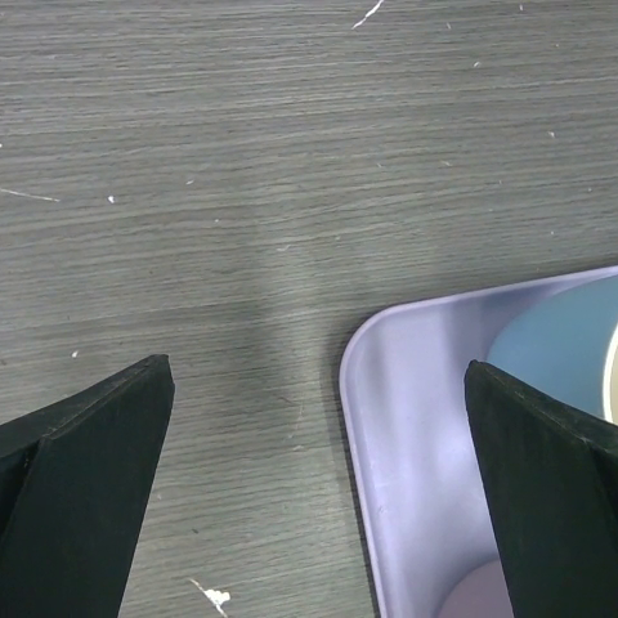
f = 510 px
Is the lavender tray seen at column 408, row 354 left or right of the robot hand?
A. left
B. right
B
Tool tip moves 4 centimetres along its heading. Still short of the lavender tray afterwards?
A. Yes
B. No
A
